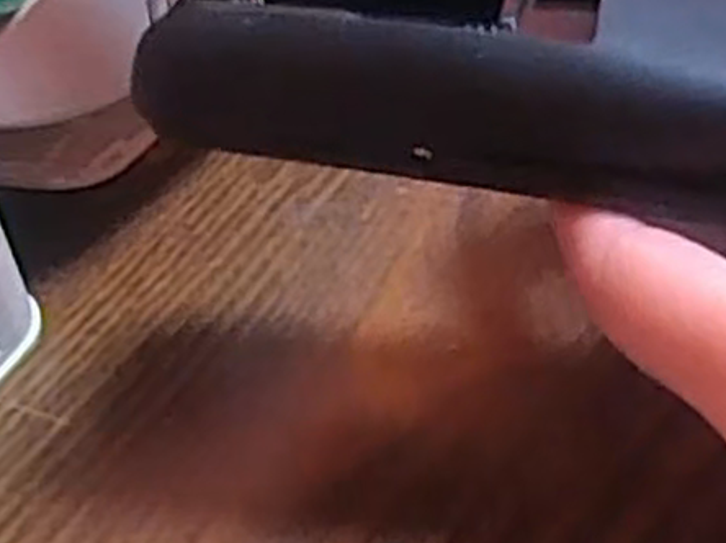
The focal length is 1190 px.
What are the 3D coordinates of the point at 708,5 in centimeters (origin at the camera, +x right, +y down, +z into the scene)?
(5.1, -3.9, 16.8)

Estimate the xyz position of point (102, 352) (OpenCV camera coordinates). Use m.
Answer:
(-0.050, 0.015, 0.238)

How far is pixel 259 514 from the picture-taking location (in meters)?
0.206

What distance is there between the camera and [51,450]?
0.221 m

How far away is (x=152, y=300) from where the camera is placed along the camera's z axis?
24.8 centimetres

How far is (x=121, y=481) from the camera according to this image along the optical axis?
214 millimetres

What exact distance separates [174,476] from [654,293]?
100mm

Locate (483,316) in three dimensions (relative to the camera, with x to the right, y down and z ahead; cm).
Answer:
(2.4, 0.9, 23.3)

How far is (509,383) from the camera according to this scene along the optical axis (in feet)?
0.725

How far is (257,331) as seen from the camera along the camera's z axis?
23.9cm

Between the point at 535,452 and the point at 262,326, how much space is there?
6.3 centimetres

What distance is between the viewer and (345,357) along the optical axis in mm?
230

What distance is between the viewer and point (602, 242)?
160mm

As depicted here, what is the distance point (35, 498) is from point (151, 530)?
2.3 cm

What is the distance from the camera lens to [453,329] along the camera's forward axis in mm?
233
